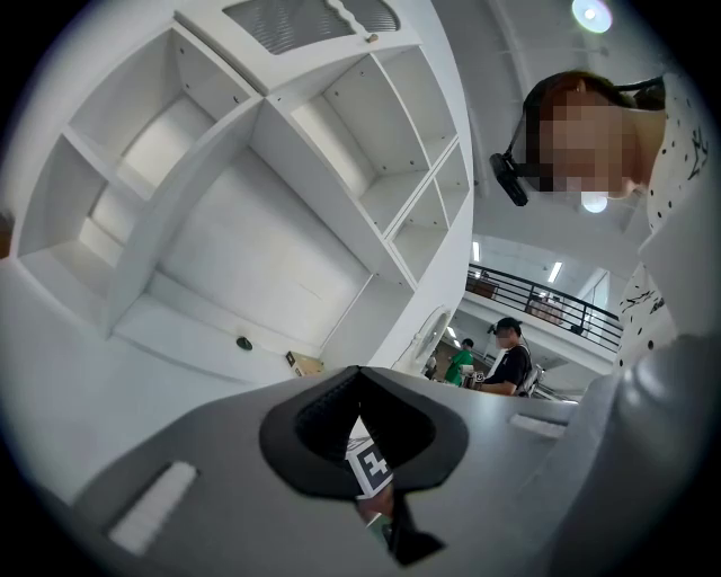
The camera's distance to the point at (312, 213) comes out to 536 mm.
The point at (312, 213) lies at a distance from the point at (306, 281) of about 240 mm.
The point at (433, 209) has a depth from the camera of 620 mm.
